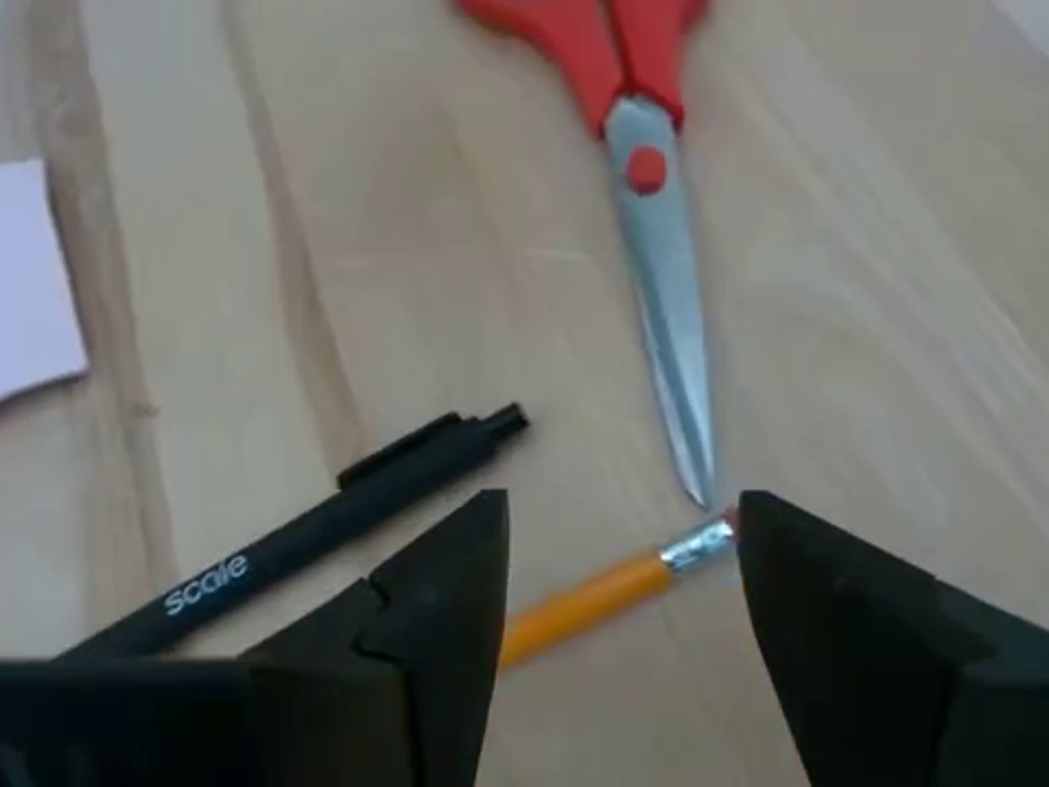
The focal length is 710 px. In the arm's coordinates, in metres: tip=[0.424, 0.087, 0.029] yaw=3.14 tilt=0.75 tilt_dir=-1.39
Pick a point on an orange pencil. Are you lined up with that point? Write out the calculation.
Orange pencil: at (604, 595)
Going straight down, the gripper lands at: (634, 549)
Gap right in the picture ≈ -0.006 m
Gap up in the picture ≈ -0.009 m
Picture right, in the arm's axes = (cos(yaw), sin(yaw)) = (cos(3.14), sin(3.14)) = (-1.000, 0.002)
Picture up, in the arm's axes = (-sin(yaw), cos(yaw)) = (-0.002, -1.000)
Move = gap right · picture right + gap up · picture up = -0.006 · (-1.000, 0.002) + (-0.009) · (-0.002, -1.000) = (0.006, 0.009) m
Goal = tip + move = (0.424, 0.087) + (0.006, 0.009) = (0.430, 0.096) m
Distance to move = √(0.006² + 0.009²) = 0.011 m
Lined up (within 0.02 m)? 0.011 < 0.02, so yes
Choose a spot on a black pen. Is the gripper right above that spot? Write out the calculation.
Black pen: at (300, 545)
Going straight down, the gripper lands at: (634, 549)
Gap right in the picture ≈ -0.069 m
Gap up in the picture ≈ 0.002 m
Picture right, in the arm's axes = (cos(yaw), sin(yaw)) = (cos(3.14), sin(3.14)) = (-1.000, 0.002)
Picture up, in the arm's axes = (-sin(yaw), cos(yaw)) = (-0.002, -1.000)
Move = gap right · picture right + gap up · picture up = -0.069 · (-1.000, 0.002) + 0.002 · (-0.002, -1.000) = (0.069, -0.002) m
Goal = tip + move = (0.424, 0.087) + (0.069, -0.002) = (0.493, 0.085) m
Distance to move = √(0.069² + (-0.002)²) = 0.069 m
Lined up (within 0.02 m)? 0.069 ≥ 0.02, so no
